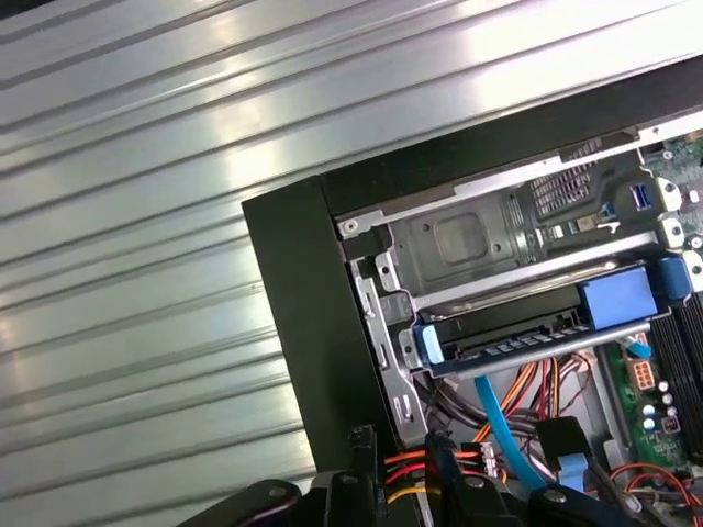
- Tell me the distance between pixel (x=136, y=62) and the disk at (x=517, y=321). Answer in centimeters. Reply in plain English.
- A straight line from pixel (x=136, y=62) to the disk at (x=517, y=321) would be 36.8 cm long.
- Depth to the disk at (x=517, y=321), please. Answer in centimeters. Reply in plain English.
- The z-distance from the camera to the disk at (x=517, y=321) is 19.1 cm.
- What is the distance between the camera and pixel (x=347, y=401) (centimeters)? Reply in plain English.
- The z-distance from the camera to pixel (x=347, y=401) is 17.9 cm.
- If you stretched a string from pixel (x=298, y=62) straight to pixel (x=257, y=64), how long would it be (centimeters)? Reply in plain English.
- The distance separating pixel (x=298, y=62) and pixel (x=257, y=64) is roughly 3.4 cm.
